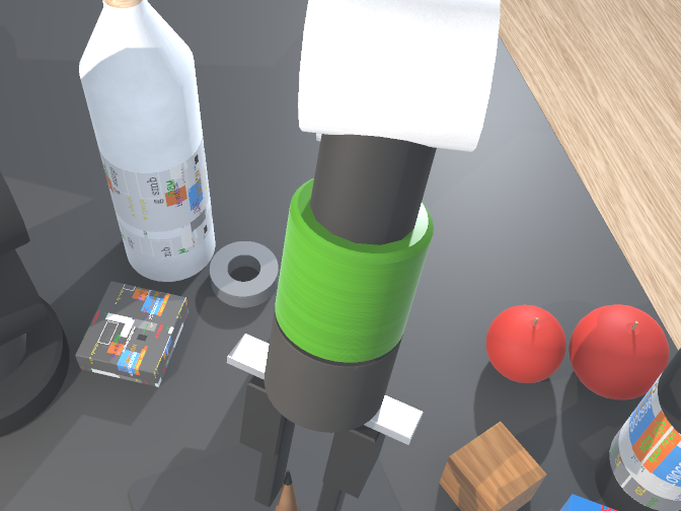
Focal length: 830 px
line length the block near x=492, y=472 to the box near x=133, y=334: 13in.
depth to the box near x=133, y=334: 29in.
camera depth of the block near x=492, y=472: 25in.
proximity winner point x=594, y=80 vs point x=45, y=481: Point x=45, y=481.
